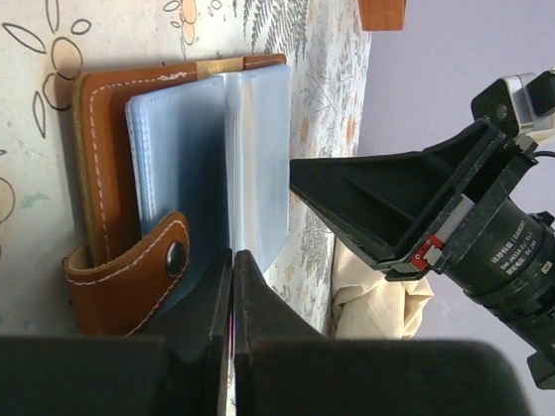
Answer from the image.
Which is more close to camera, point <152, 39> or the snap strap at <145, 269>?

The snap strap at <145, 269> is closer to the camera.

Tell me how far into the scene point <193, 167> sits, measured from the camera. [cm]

12.9 cm or so.

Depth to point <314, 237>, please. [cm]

It's about 40.2 cm away.

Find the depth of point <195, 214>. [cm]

Depth: 13.4 cm.

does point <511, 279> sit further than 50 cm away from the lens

nope

